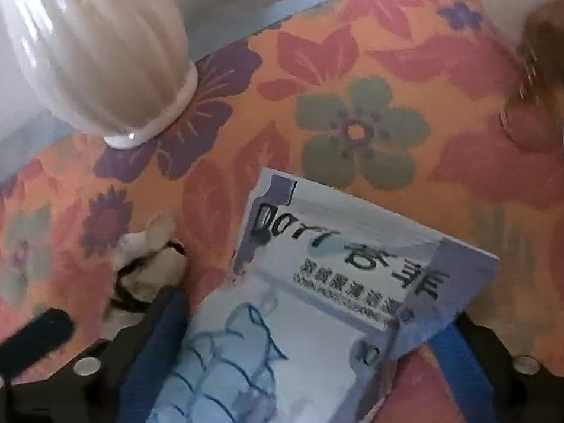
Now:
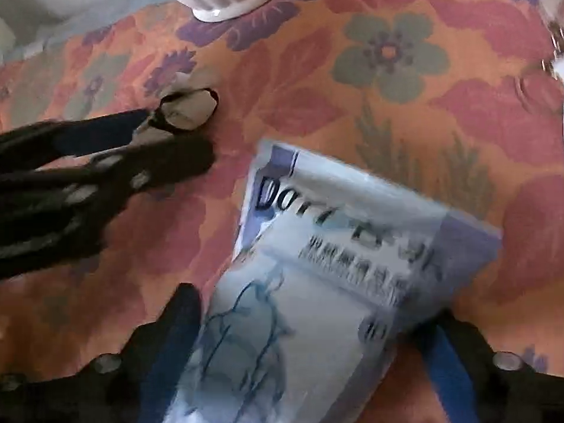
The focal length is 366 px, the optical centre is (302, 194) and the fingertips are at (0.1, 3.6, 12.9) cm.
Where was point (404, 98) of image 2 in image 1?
[399, 182]
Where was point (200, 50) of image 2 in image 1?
[131, 186]
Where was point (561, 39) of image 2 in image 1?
[534, 60]
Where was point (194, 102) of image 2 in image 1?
[160, 266]
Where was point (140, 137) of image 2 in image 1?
[109, 327]
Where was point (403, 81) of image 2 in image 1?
[388, 163]
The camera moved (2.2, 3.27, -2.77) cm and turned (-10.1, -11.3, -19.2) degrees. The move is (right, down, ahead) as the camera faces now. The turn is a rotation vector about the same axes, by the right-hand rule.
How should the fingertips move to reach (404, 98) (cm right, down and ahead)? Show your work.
In image 1: (399, 182)
Lens distortion: small
With the camera's turn undone = (399, 182) rotated by (10.1, 11.3, 19.2) degrees = (492, 163)
Shift in x = 492 - 404 = 88 px
Pixels from centre = 492 - 302 = 190 px
Depth = (focal length * move right - pixels from centre * move ahead) / shift = (366 * 2.2 - 190 * (-2.77)) / 88 = (805.2 - (-526.3)) / 88 = 1331.5 / 88 = 15.1 cm
Right of the camera ~ 4.4 cm
Down from the camera ~ -4.2 cm
From the fingertips = (right, down, depth) - fingertips = (4.4, -4.2, 15.1) - (0.1, 3.6, 12.9) = (4.3, -7.8, 2.2) cm
Between the fingers? no
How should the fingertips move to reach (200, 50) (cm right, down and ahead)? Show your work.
In image 1: (131, 186)
Lens distortion: too large to triangulate
Estimated depth ~ 21.8 cm
Right of the camera ~ -6.6 cm
Down from the camera ~ -9.4 cm
From the fingertips = (right, down, depth) - fingertips = (-6.6, -9.4, 21.8) - (0.1, 3.6, 12.9) = (-6.7, -13.0, 8.9) cm
Between the fingers? no
